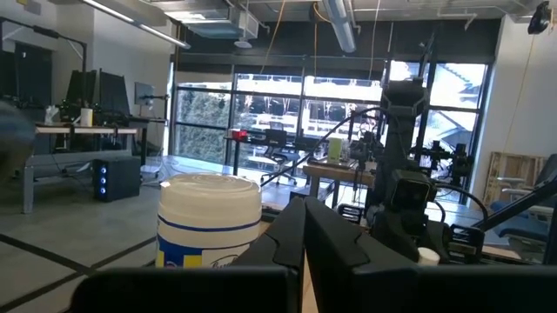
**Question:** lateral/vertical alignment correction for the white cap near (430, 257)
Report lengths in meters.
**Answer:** Right by 0.14 m, then down by 0.13 m

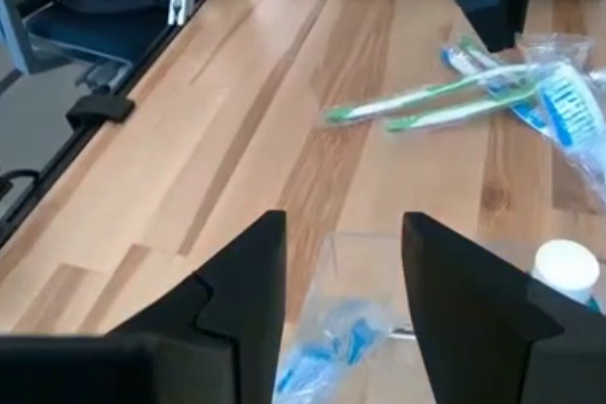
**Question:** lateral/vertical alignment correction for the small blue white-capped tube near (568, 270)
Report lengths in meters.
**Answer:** Right by 0.09 m, then down by 0.06 m

